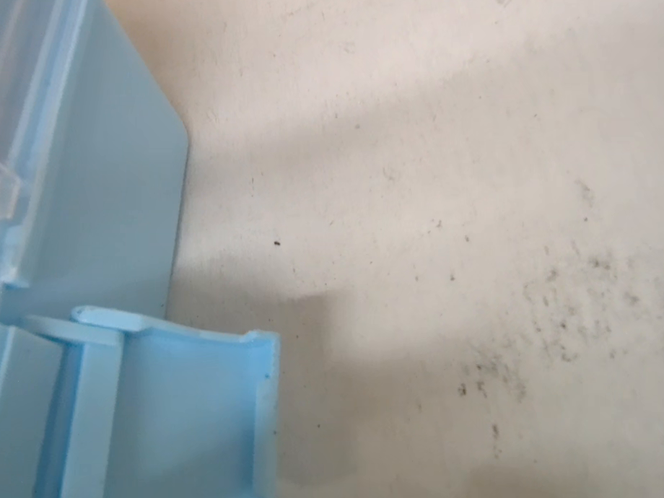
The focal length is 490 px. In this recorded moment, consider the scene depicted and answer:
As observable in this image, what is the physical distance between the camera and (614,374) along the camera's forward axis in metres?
0.128

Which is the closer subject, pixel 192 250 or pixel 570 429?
pixel 570 429

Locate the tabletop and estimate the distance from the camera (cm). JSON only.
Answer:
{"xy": [621, 188], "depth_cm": 15.1}

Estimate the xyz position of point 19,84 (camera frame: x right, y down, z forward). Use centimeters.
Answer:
(-6.8, -3.3, 10.2)

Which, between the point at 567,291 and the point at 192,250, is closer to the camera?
the point at 567,291

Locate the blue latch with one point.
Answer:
(171,435)

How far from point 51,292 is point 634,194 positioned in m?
0.155

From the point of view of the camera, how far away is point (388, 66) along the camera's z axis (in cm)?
19.1

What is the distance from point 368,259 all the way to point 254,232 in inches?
1.65

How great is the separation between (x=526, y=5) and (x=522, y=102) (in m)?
0.039

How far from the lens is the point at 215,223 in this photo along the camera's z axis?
0.176m

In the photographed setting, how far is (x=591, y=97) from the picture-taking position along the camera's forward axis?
167 millimetres

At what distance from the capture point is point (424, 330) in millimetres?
143

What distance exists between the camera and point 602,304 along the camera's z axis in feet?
0.449

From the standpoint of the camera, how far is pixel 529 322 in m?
0.138

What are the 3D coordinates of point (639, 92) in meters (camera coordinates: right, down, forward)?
(0.089, -0.041, 0.165)

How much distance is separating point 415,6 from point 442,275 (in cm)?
10.6

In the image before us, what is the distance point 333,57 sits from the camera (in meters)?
0.200
